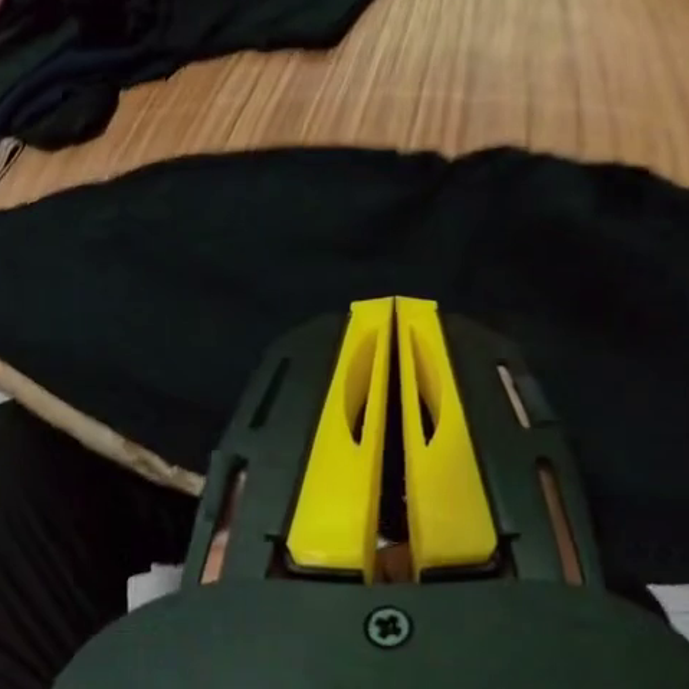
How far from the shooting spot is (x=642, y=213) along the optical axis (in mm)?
215

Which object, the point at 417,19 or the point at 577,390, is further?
the point at 417,19

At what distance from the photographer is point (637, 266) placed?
0.21 meters

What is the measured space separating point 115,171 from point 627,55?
549mm

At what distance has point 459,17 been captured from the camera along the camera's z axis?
0.32 meters

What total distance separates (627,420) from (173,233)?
0.37 meters

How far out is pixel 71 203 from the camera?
0.39 m

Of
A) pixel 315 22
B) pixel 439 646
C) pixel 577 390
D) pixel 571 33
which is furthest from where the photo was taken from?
pixel 315 22

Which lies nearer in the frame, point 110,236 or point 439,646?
point 439,646

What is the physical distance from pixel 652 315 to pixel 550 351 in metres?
0.07

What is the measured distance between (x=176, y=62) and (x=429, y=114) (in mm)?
353

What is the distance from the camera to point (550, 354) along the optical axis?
8.79 inches

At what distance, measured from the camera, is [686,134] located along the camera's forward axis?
0.23 m

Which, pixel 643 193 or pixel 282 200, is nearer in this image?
pixel 643 193

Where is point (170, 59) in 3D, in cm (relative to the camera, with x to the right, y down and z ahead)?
(-23.7, -35.6, 41.4)

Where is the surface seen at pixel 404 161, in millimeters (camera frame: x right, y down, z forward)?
(44, -140, 285)

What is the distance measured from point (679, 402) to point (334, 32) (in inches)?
18.08

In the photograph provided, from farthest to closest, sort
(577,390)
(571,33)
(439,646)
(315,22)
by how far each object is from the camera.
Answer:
(315,22), (571,33), (577,390), (439,646)

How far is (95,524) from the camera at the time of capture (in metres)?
0.40

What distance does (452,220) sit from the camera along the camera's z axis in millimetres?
262

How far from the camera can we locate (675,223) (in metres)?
0.20

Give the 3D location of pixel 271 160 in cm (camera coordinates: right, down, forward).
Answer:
(-6.6, -15.5, 32.0)

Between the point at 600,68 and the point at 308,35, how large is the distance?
300mm
